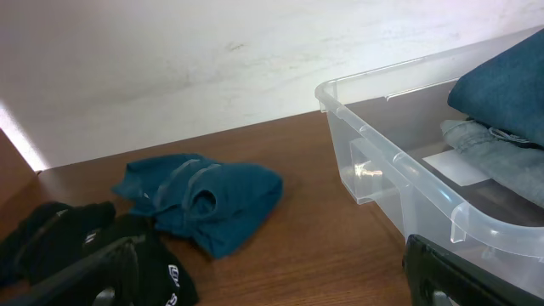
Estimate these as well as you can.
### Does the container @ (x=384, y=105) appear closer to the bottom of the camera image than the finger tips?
no

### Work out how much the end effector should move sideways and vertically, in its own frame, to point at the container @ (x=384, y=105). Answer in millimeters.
149 millimeters right, 32 millimeters down

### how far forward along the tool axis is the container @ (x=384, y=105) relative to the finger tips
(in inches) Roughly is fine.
11 inches

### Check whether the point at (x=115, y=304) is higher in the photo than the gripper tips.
no

